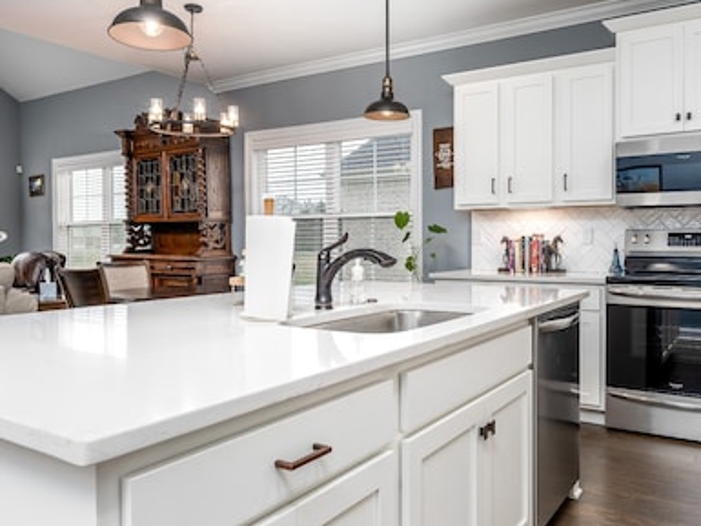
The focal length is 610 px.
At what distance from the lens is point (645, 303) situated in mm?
3474

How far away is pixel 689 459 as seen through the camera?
3191 mm

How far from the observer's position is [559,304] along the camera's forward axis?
7.90 ft

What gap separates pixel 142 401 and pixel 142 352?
428 mm

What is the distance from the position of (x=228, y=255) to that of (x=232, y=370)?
4.96 meters

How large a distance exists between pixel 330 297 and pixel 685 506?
6.13ft

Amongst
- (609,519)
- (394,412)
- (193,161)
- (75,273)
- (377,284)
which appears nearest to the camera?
(394,412)

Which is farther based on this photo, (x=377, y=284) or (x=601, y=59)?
(x=601, y=59)

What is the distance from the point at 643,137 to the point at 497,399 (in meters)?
2.44

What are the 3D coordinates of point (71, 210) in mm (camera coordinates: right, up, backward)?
(-3572, 685, -8055)

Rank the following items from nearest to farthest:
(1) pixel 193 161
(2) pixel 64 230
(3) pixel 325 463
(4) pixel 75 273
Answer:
(3) pixel 325 463
(4) pixel 75 273
(1) pixel 193 161
(2) pixel 64 230

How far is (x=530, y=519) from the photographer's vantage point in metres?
2.21

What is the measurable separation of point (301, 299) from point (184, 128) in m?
2.70

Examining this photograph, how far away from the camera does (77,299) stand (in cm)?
440

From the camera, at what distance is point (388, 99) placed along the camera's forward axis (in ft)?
9.62

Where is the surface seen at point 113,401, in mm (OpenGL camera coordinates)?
(-354, -207, -945)

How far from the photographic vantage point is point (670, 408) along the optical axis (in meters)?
3.45

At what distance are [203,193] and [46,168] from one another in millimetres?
3643

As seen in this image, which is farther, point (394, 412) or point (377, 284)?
point (377, 284)

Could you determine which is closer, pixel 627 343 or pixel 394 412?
pixel 394 412

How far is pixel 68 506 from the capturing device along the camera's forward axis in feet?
2.81

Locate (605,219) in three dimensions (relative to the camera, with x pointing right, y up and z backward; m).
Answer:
(1.75, 0.30, -4.12)

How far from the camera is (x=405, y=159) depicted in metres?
5.10
